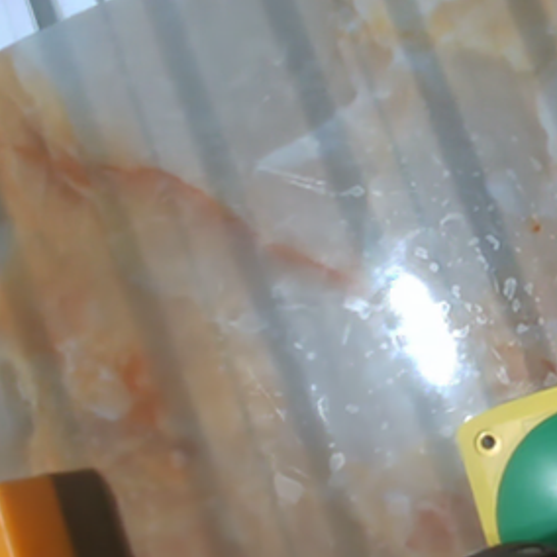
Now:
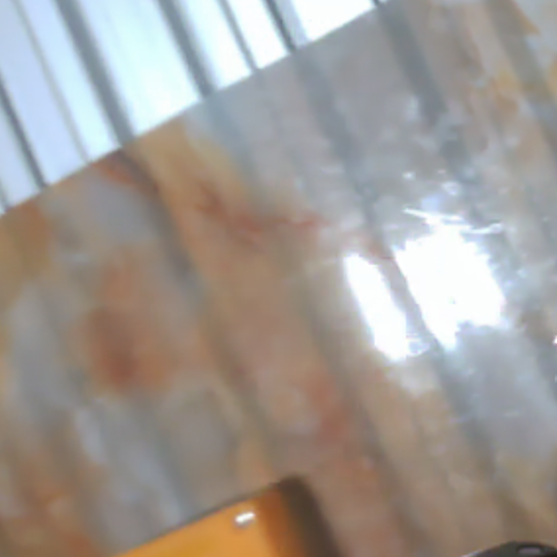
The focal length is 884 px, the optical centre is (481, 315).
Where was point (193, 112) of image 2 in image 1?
[26, 45]
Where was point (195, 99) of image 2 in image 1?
[31, 30]
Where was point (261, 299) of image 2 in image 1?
[78, 257]
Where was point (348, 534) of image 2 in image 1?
[152, 543]
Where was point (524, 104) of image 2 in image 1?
[397, 55]
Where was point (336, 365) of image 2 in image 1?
[157, 339]
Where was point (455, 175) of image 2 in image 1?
[316, 129]
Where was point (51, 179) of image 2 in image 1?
out of view
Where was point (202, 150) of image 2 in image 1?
[32, 86]
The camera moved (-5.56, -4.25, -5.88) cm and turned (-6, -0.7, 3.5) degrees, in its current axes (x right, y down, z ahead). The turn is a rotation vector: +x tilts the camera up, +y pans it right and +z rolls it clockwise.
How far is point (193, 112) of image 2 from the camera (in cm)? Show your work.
In image 1: (26, 45)
Lens distortion: small
With the camera's turn undone = (26, 45) rotated by (6, 0.7, -3.5) degrees = (4, -28)
Parallax in x = 4 - 193 = -189 px
Pixels from centre = 4 - 481 = -477 px
Depth = (focal length · move right - pixels from centre · move ahead) / parallax = (884 · (-5.56) - (-477) · (-5.88)) / (-189) = (-4915.04 - 2804.76) / (-189) = -7719.8 / (-189) = 40.8 cm
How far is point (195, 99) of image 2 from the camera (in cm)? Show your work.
In image 1: (31, 30)
Lens distortion: small
With the camera's turn undone = (31, 30) rotated by (6, 0.7, -3.5) degrees = (7, -45)
Parallax in x = 7 - 195 = -188 px
Pixels from centre = 7 - 481 = -474 px
Depth = (focal length · move right - pixels from centre · move ahead) / parallax = (884 · (-5.56) - (-474) · (-5.88)) / (-188) = (-4915.04 - 2787.12) / (-188) = -7702.16 / (-188) = 41.0 cm
